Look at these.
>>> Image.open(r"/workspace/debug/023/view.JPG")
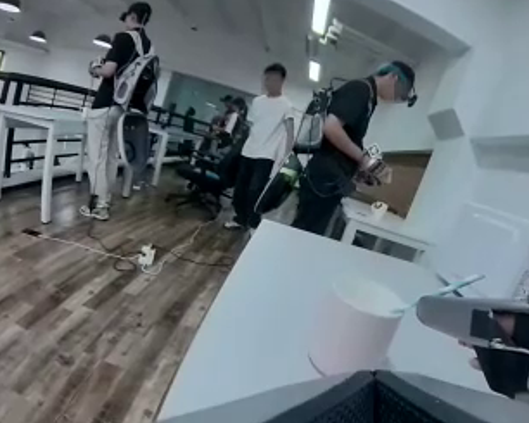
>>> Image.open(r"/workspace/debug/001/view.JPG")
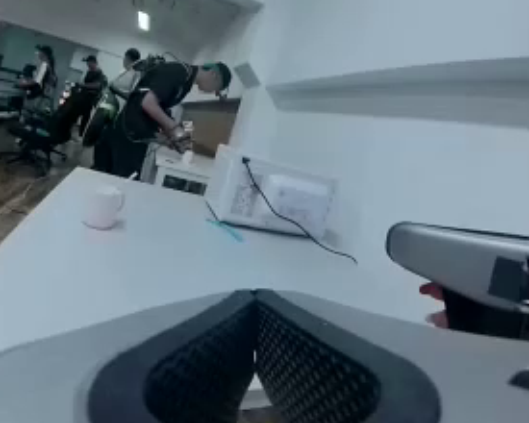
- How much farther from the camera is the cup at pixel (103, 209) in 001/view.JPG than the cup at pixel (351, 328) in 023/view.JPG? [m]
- 0.42 m.
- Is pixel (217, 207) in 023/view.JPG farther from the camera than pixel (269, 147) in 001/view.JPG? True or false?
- True.
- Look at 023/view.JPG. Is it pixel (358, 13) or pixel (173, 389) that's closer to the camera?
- Pixel (173, 389).
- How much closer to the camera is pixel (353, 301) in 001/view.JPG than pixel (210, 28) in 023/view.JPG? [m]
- 4.38 m.
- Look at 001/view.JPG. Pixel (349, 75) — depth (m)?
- 1.27 m.
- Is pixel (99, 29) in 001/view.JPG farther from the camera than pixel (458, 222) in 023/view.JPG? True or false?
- True.
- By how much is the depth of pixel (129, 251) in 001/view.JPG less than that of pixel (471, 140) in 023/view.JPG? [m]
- 0.69 m.
